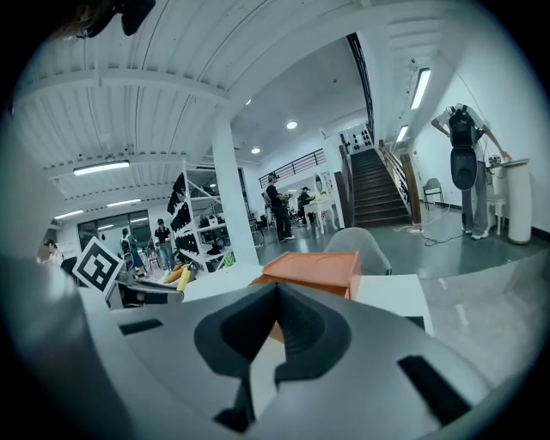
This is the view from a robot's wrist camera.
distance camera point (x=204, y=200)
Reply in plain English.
Roughly 180 centimeters.
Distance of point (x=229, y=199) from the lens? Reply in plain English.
It's about 176 centimeters away.
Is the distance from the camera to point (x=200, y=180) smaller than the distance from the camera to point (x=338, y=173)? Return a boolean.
True
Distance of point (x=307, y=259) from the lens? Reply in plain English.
That's 38 centimeters.
